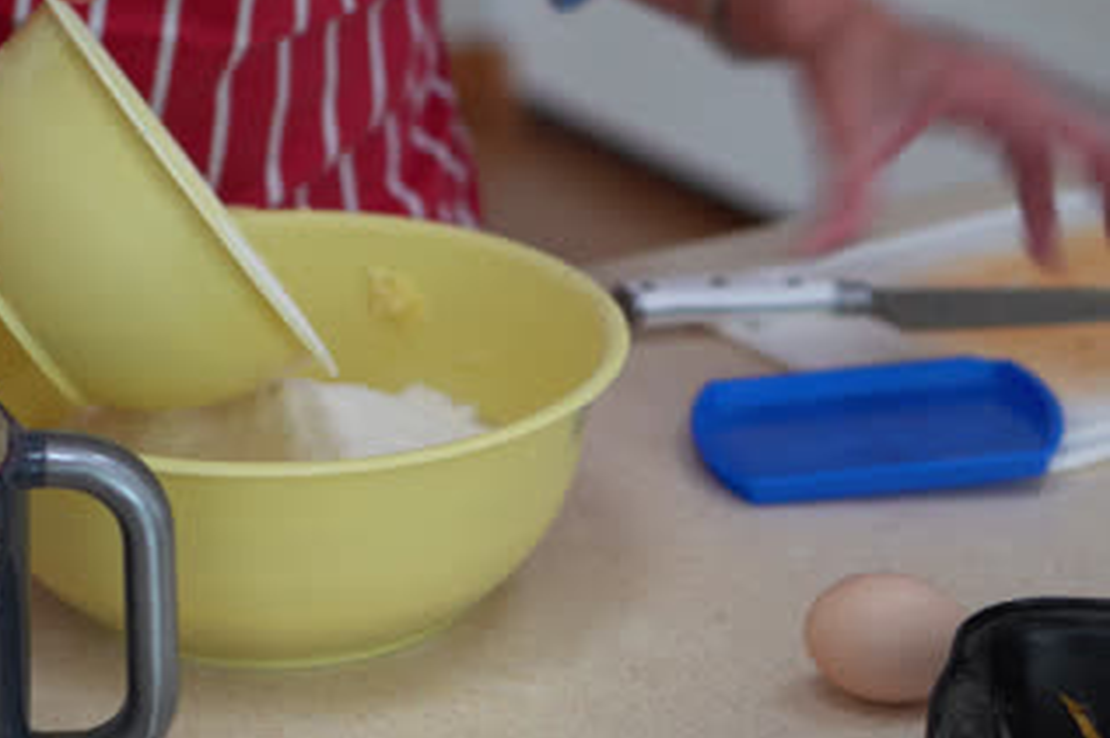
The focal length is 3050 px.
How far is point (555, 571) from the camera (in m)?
1.204
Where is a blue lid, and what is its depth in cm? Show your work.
Position in the image: (877, 428)
Edges: (695, 438), (1062, 417)
Span in the image = √((1062 - 695)² + (438 - 417)²) = 368 px
True span ≈ 15.7 cm
Depth = focal length · true span / span in the image = 3050 · 15.7 / 368 = 130.1 cm
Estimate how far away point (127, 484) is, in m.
0.987
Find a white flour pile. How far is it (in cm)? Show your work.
Position in the image: (295, 424)
Edges: (75, 428), (477, 417)
Span in the image = √((477 - 75)² + (428 - 417)²) = 402 px
True span ≈ 15.3 cm
Depth = focal length · true span / span in the image = 3050 · 15.3 / 402 = 116.1 cm
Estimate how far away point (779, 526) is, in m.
1.235
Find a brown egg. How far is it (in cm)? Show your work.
Position in the image: (884, 634)
Edges: (803, 638), (954, 634)
Span in the image = √((954 - 803)² + (638 - 634)²) = 151 px
True span ≈ 5.4 cm
Depth = focal length · true span / span in the image = 3050 · 5.4 / 151 = 109.1 cm
